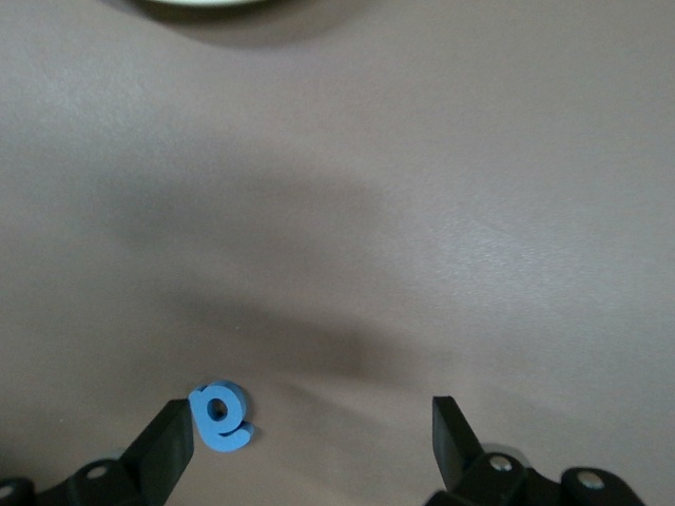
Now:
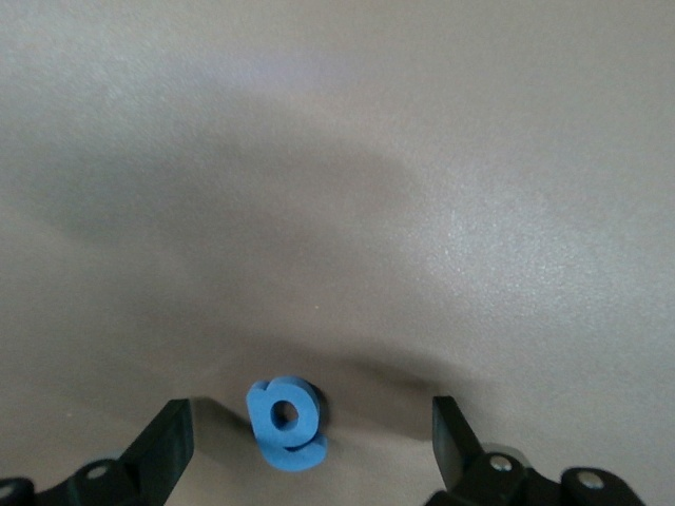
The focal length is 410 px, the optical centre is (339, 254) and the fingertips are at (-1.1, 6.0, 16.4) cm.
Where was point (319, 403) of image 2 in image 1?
[244, 400]
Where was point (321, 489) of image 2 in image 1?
[248, 462]
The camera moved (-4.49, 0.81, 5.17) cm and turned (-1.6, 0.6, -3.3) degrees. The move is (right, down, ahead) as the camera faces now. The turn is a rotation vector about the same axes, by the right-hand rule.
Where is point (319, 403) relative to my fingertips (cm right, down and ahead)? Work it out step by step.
Same point in image 1: (244, 400)
Lens distortion: small
With the camera's turn undone = (244, 400) rotated by (1.6, -0.6, 3.3) degrees = (232, 382)
Shift in x = 232 − 319 = -87 px
Pixels from centre = 232 − 339 = -107 px
Depth = (focal length × move right − pixels from centre × move ahead) / shift = (410 × (-4.49) − (-107) × 5.17) / (-87) = (-1840.9 − (-553.19)) / (-87) = -1287.71 / (-87) = 14.8 cm
Right of the camera = (x − centre x) × depth / focal length = (319 − 339) × 14.8 / 410 = -0.7 cm
Down from the camera = (y − centre y) × depth / focal length = (403 − 254) × 14.8 / 410 = 5.4 cm
From the fingertips = (right, down, depth) − fingertips = (-0.7, 5.4, 14.8) − (-1.1, 6.0, 16.4) = (0.4, -0.6, -1.6) cm
Between the fingers? yes
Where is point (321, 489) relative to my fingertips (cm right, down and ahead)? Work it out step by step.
Same point in image 1: (248, 462)
Lens distortion: small
With the camera's turn undone = (248, 462) rotated by (1.6, -0.6, 3.3) degrees = (233, 443)
Shift in x = 233 − 321 = -88 px
Pixels from centre = 233 − 339 = -106 px
Depth = (focal length × move right − pixels from centre × move ahead) / shift = (410 × (-4.49) − (-106) × 5.17) / (-88) = (-1840.9 − (-548.02)) / (-88) = -1292.88 / (-88) = 14.7 cm
Right of the camera = (x − centre x) × depth / focal length = (321 − 339) × 14.7 / 410 = -0.6 cm
Down from the camera = (y − centre y) × depth / focal length = (489 − 254) × 14.7 / 410 = 8.4 cm
From the fingertips = (right, down, depth) − fingertips = (-0.6, 8.4, 14.7) − (-1.1, 6.0, 16.4) = (0.5, 2.4, -1.7) cm
Between the fingers? no
